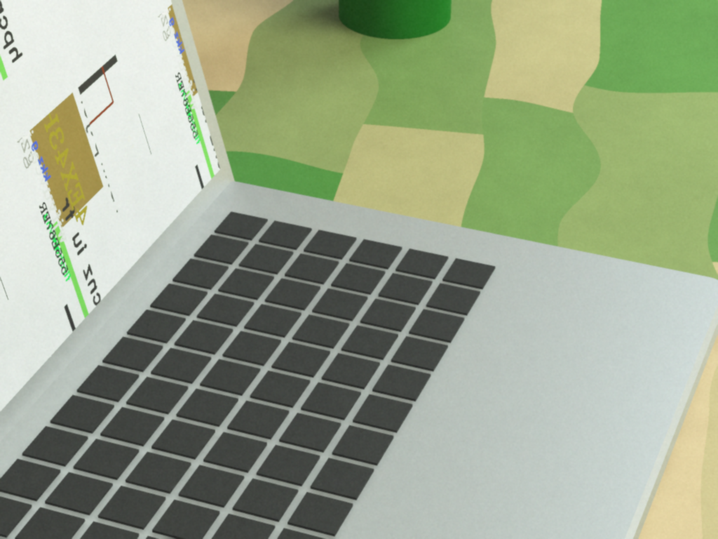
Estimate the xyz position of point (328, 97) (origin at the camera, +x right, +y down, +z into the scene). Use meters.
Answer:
(-0.014, -0.079, 0.861)

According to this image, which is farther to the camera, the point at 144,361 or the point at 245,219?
the point at 245,219

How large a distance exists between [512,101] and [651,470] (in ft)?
0.940

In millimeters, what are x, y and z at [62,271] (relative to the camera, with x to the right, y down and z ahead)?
(-105, 1, 657)

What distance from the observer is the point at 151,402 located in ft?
2.101

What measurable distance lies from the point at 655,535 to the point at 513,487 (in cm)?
4.8

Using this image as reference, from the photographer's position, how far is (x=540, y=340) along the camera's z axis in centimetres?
67.6

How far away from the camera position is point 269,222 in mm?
743

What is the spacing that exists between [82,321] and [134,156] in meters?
0.071

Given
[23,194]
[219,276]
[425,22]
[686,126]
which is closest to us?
[23,194]

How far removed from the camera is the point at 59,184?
657mm

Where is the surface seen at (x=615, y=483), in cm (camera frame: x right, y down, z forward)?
(8.3, 7.0, 60.7)

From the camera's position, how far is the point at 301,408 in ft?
2.096

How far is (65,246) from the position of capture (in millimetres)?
659

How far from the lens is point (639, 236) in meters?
0.760

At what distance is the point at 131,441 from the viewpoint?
622 mm

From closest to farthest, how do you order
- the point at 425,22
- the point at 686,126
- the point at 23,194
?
the point at 23,194 → the point at 686,126 → the point at 425,22

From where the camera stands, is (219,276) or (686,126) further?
(686,126)

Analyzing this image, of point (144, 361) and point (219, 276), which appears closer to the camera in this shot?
point (144, 361)

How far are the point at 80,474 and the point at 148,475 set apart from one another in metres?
0.022

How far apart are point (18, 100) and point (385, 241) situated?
16.6cm

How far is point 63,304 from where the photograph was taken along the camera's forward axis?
0.657 meters

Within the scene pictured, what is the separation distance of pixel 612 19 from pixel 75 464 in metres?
0.435
